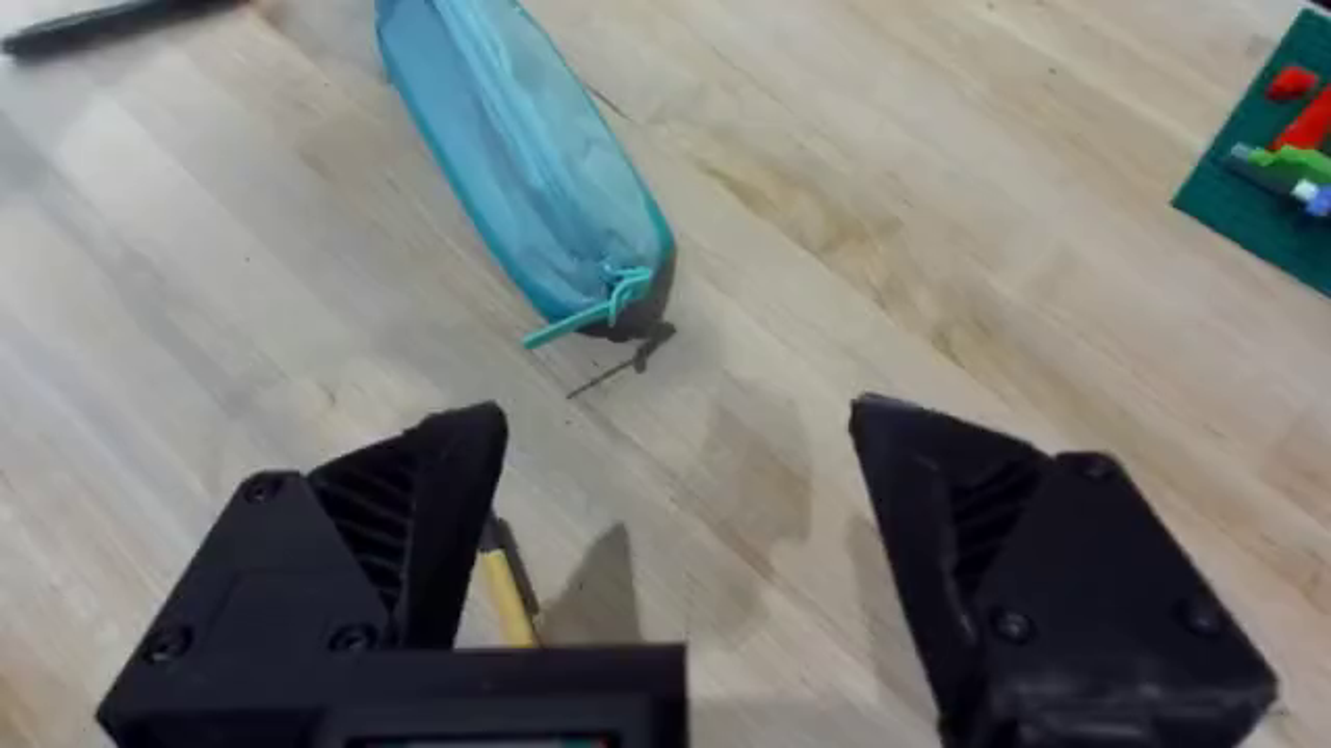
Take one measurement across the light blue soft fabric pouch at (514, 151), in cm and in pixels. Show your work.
Real size ≈ 8.1 cm
Edge pixels: (451, 184), (598, 110)
Size in the image = √((598 − 451)² + (184 − 110)²) = 165 px
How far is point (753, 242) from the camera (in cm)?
38.6
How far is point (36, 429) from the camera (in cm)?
36.1
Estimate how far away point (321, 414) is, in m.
0.361
